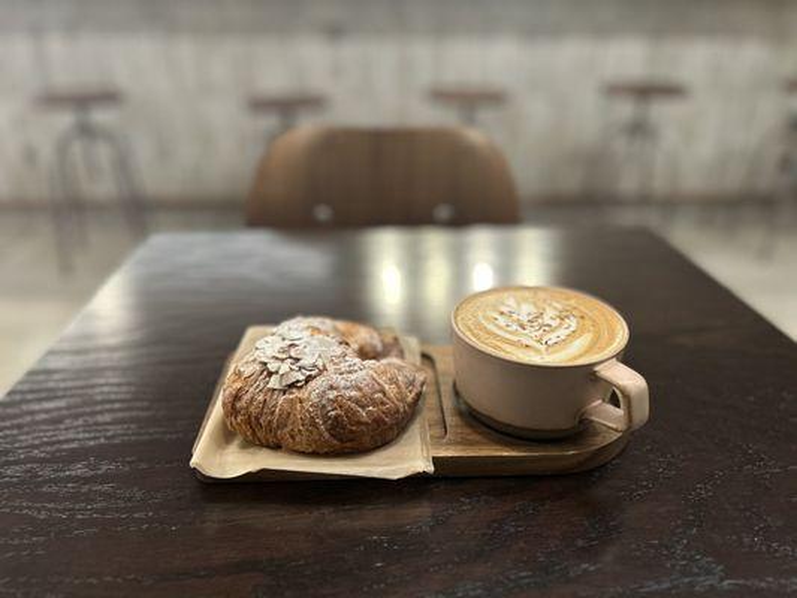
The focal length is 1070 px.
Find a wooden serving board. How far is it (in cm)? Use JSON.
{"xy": [473, 438], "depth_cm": 69.5}
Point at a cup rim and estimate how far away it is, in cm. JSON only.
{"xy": [531, 364], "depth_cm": 66.9}
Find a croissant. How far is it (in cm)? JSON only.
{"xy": [322, 387], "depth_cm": 67.7}
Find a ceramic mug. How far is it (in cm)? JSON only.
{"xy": [548, 390], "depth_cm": 67.1}
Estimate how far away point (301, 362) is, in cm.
69.4
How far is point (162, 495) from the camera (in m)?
0.66
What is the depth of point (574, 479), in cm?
67.7
